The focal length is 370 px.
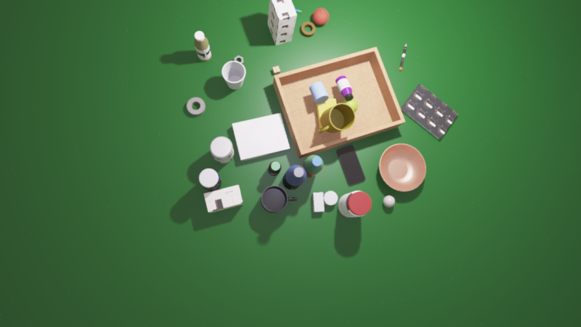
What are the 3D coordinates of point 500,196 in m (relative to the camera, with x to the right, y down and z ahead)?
(0.796, 0.127, 1.409)

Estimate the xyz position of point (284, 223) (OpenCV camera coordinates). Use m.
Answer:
(-0.019, 0.211, 1.307)

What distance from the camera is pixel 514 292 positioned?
1.35 m

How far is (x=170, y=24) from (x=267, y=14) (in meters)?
0.37

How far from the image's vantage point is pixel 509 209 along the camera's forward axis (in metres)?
1.40

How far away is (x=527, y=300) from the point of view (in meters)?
1.35

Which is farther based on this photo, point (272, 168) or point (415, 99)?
point (415, 99)

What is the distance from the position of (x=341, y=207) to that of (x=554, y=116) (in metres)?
0.97

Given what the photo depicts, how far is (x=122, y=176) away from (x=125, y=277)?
0.34 m

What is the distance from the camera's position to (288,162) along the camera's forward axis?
1.34 m

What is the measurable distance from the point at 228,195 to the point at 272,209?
167mm

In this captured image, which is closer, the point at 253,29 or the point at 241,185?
the point at 241,185

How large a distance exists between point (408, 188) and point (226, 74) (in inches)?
30.37

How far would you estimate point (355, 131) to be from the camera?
1389 mm

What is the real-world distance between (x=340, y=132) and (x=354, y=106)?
0.11 m

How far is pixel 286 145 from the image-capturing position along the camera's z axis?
1321mm

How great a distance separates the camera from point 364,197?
3.976ft

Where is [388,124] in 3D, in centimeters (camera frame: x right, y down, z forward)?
(35.0, -13.8, 133.0)

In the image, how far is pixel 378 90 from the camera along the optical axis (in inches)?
56.15

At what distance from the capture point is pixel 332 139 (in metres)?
1.37
